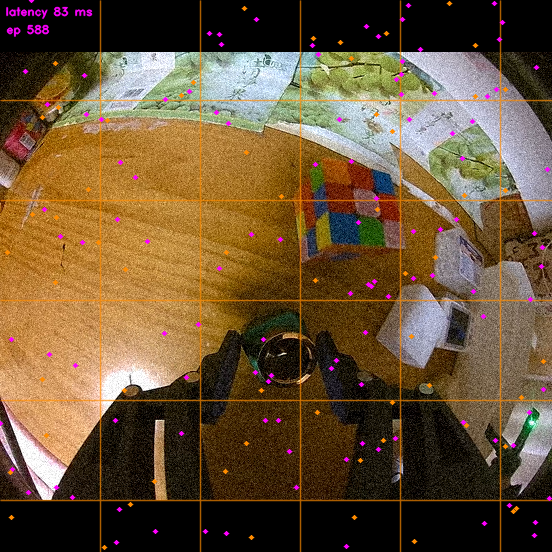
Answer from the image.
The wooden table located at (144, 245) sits 5.2 in from the camera.
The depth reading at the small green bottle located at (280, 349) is 3.8 in.
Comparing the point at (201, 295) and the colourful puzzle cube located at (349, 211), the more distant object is the point at (201, 295).
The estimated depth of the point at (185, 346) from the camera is 5.3 in.
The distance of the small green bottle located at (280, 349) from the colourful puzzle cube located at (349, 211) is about 3.1 in.
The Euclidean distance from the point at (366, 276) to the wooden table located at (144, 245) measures 6.9 in.
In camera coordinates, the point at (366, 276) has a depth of 6.4 in.
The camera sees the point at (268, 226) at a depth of 5.9 in.
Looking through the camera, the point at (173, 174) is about 5.4 in away.
